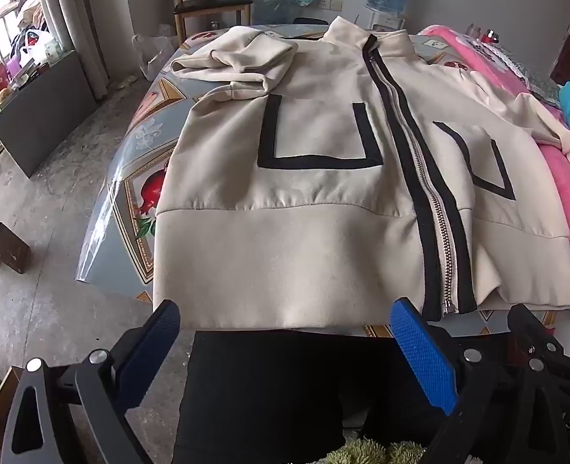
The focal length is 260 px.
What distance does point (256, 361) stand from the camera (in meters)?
0.204

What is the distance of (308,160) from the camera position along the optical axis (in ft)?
0.769

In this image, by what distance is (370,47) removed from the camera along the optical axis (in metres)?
0.395

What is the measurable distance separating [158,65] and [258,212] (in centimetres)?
147.2

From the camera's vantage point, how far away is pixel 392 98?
31.5 centimetres

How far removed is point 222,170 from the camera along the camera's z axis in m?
0.217

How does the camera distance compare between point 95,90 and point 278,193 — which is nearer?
point 278,193

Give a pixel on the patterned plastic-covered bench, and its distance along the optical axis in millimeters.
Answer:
[143,179], 231 millimeters

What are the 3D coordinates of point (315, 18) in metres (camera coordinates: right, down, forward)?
(0.218, -1.554, 1.454)

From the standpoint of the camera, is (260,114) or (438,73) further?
(438,73)

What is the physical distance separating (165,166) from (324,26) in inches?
22.35

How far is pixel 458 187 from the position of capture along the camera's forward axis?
20.2 centimetres

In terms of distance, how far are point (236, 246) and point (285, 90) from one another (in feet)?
0.736

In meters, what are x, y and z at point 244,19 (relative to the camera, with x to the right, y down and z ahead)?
(-0.211, -1.098, 1.032)

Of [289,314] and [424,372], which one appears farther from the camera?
[289,314]

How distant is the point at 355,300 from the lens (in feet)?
0.541

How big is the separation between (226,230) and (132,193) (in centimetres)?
11.4

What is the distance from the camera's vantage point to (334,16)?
144.1 cm
